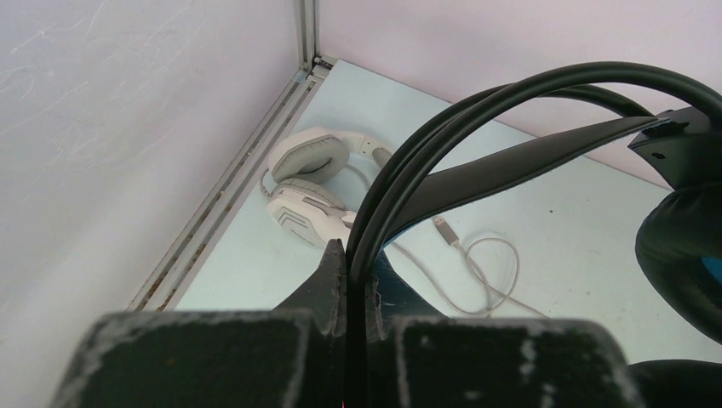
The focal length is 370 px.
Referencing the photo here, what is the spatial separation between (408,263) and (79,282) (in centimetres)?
40.5

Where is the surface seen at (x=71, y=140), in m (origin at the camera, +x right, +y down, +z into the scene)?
(-0.267, -0.059, 0.331)

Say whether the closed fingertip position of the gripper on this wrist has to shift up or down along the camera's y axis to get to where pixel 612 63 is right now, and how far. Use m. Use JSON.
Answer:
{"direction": "up", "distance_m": 0.061}

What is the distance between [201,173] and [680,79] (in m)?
0.560

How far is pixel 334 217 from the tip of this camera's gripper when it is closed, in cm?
31.2

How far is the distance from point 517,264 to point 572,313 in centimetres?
10.0

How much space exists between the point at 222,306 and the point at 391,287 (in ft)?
1.463

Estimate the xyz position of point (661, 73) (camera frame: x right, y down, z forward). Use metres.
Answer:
(0.092, -0.041, 0.112)

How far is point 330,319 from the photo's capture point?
0.074 meters

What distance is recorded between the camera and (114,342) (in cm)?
3.3

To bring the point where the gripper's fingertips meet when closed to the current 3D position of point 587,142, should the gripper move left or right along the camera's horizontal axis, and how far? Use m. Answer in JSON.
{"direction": "right", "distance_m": 0.072}

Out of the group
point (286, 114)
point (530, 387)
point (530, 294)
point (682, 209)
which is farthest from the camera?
point (286, 114)

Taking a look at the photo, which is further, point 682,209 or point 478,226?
point 478,226

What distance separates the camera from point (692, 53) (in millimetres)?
454

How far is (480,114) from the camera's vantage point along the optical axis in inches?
4.28

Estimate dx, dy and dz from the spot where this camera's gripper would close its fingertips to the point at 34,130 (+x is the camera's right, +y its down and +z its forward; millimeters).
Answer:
(-267, -79, 147)

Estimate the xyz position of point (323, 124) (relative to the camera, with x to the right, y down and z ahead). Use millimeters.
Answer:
(-69, -137, 622)

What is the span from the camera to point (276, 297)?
49.3 cm

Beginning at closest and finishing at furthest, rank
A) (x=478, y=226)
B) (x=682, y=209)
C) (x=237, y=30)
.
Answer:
(x=682, y=209) → (x=237, y=30) → (x=478, y=226)

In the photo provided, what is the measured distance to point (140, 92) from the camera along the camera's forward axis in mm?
380

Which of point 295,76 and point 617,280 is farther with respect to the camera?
point 295,76

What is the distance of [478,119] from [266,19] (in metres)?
0.533

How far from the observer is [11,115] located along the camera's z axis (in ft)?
0.907

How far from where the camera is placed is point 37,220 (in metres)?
0.332

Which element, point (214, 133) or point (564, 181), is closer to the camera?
point (214, 133)

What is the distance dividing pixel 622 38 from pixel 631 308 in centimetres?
37.8

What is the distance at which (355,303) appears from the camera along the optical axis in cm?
9.8
